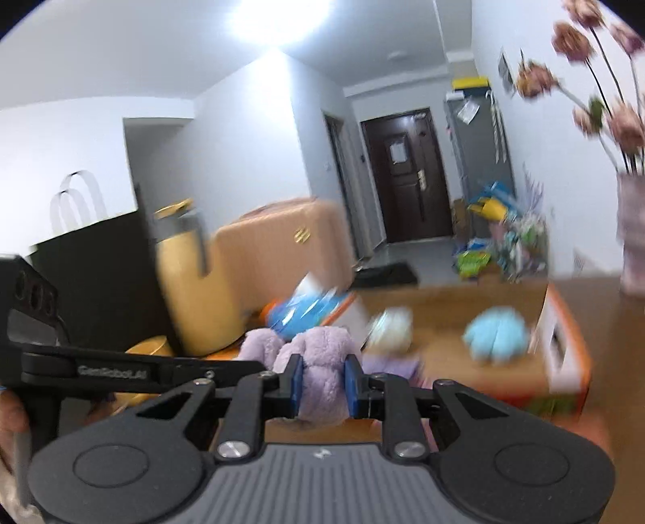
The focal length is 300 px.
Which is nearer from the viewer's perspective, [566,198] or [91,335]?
[91,335]

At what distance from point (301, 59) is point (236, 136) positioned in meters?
1.246

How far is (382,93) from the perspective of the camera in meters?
4.008

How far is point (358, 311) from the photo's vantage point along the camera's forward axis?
508mm

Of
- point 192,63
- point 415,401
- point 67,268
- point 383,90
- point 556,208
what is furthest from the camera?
point 383,90

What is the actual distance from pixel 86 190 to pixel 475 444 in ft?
10.061

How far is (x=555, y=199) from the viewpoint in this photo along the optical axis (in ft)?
4.315

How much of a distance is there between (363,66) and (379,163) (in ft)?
5.504

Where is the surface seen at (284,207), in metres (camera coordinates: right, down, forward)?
(-0.086, -0.185, 0.642)

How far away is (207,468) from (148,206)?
4.824 meters

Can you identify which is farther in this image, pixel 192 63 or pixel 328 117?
pixel 328 117

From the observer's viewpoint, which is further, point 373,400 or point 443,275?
point 443,275

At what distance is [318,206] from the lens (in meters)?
0.609

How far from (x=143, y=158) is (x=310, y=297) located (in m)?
4.538

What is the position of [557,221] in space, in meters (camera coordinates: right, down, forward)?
(1.383, -0.416, 1.337)

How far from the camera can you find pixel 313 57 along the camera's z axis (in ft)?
9.018

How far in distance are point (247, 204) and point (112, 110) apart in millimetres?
1926

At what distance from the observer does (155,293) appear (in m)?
0.556

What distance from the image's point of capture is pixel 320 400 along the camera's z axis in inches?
5.18

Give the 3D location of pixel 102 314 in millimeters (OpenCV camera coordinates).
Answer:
(-408, 43, 443)

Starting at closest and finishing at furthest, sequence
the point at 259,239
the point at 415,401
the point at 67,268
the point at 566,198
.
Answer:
the point at 415,401
the point at 67,268
the point at 259,239
the point at 566,198

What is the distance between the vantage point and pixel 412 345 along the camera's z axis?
0.446 metres

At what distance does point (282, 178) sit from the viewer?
2.888 meters
